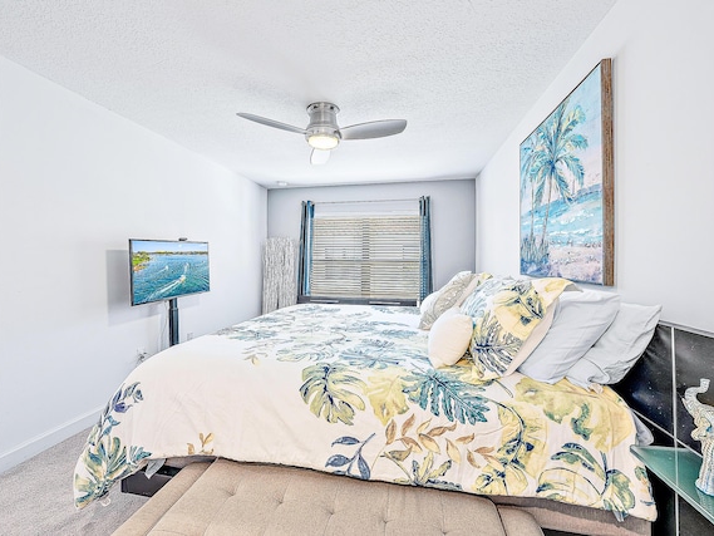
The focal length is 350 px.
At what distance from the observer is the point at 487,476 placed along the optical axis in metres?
1.32

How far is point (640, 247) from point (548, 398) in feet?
2.38

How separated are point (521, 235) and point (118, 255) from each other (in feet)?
10.7

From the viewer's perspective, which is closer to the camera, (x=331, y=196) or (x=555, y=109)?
(x=555, y=109)

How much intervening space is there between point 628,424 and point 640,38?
4.94 feet

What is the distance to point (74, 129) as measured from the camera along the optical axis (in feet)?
8.20

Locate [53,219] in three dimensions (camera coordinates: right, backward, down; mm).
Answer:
(-2085, -2352, -335)

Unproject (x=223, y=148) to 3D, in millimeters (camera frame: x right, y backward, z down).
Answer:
(-1403, -3668, -1252)

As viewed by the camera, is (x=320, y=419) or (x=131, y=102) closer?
(x=320, y=419)

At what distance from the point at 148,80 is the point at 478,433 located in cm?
279

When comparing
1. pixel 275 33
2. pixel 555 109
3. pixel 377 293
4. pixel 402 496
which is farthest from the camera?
pixel 377 293

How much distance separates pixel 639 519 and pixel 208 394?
1.72m

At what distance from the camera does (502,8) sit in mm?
1671

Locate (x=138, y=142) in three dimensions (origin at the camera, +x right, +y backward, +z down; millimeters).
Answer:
(-1940, -3069, -1112)

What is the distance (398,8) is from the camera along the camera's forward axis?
1.66 metres

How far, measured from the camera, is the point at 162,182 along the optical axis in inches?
133

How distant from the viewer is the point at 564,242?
207cm

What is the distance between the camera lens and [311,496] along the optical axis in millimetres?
1270

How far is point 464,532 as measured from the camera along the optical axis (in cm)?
111

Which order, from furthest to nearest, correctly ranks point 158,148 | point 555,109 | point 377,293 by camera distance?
point 377,293, point 158,148, point 555,109

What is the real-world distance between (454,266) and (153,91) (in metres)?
4.09

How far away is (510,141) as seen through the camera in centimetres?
327

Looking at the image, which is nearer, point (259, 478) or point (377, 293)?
point (259, 478)
